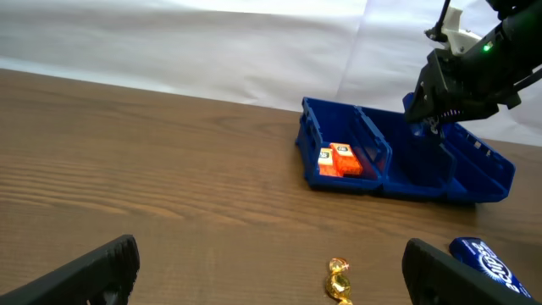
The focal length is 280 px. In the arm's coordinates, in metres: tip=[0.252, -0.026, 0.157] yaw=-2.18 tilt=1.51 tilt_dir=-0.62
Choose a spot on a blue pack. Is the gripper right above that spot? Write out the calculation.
Blue pack: pixel (483, 258)
Going straight down, the gripper lands: below the picture
Gap right in the picture ≈ 0.263 m
Gap up in the picture ≈ 0.152 m
Picture right, in the arm's axes = (cos(yaw), sin(yaw)) = (cos(-2.18), sin(-2.18)) = (-0.572, -0.820)
Picture up, in the arm's axes = (-sin(yaw), cos(yaw)) = (0.820, -0.572)
Move = gap right × picture right + gap up × picture up = 0.263 × (-0.572, -0.820) + 0.152 × (0.820, -0.572) = (-0.026, -0.303) m
New position = tip + move = (0.252, -0.026) + (-0.026, -0.303) = (0.226, -0.329) m
Distance to move = √((-0.026)² + (-0.303)²) = 0.304 m
Lined up (within 0.02 m)? 0.304 ≥ 0.02, so no
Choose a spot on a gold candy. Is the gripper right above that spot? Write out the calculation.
Gold candy: pixel (340, 280)
Going straight down, the gripper lands: below the picture
Gap right in the picture ≈ 0.096 m
Gap up in the picture ≈ 0.106 m
Picture right, in the arm's axes = (cos(yaw), sin(yaw)) = (cos(-2.18), sin(-2.18)) = (-0.572, -0.820)
Picture up, in the arm's axes = (-sin(yaw), cos(yaw)) = (0.820, -0.572)
Move = gap right × picture right + gap up × picture up = 0.096 × (-0.572, -0.820) + 0.106 × (0.820, -0.572) = (0.032, -0.139) m
New position = tip + move = (0.252, -0.026) + (0.032, -0.139) = (0.284, -0.165) m
Distance to move = √(0.032² + (-0.139)²) = 0.143 m
Lined up (within 0.02 m)? 0.143 ≥ 0.02, so no
